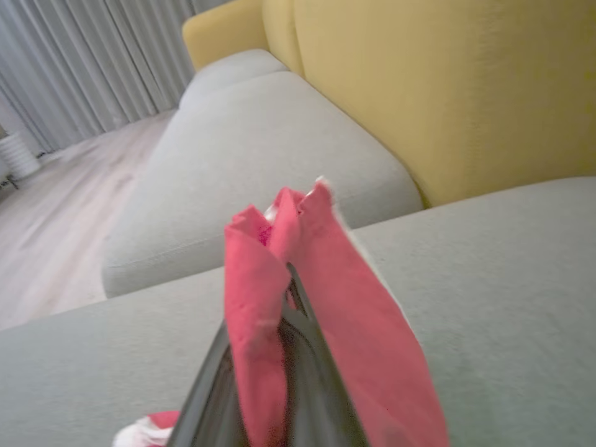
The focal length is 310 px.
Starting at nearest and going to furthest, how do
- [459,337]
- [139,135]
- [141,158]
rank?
[459,337] < [141,158] < [139,135]

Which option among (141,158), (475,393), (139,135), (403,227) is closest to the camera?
(475,393)

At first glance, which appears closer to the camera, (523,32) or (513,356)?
(513,356)

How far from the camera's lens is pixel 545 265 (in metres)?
0.250

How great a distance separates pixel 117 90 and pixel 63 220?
2.110 meters

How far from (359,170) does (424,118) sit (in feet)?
0.376

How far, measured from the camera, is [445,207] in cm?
36.7

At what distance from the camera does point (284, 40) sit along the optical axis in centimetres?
149.9

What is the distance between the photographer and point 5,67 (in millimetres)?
2727

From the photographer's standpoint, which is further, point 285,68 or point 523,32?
point 285,68

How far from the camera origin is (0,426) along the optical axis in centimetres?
21.7

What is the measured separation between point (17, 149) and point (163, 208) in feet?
9.943

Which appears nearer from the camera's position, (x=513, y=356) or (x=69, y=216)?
(x=513, y=356)

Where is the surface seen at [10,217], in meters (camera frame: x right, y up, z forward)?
(-1.913, 0.049, 1.835)

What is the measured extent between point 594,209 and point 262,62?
1.641m

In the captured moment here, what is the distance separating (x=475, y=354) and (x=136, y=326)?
288 millimetres

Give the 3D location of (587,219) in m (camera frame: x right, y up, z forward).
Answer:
(0.259, 0.003, 0.292)

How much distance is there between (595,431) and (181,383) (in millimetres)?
250

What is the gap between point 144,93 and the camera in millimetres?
3143

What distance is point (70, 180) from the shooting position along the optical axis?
7.025ft

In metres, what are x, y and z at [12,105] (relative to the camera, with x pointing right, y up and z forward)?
(-2.926, 1.226, 2.888)

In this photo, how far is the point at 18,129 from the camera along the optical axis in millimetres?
2869

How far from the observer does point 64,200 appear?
5.958 feet
